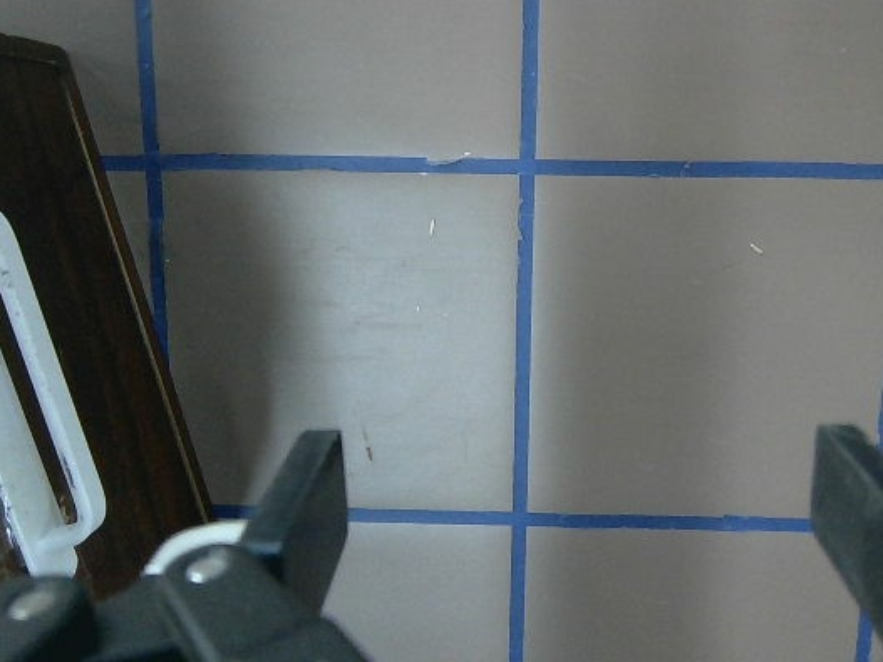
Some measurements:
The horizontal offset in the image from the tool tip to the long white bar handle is 9.0 inches to the left.
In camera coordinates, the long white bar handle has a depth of 13.9 inches.
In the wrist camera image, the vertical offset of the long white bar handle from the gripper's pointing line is 5.1 inches down.
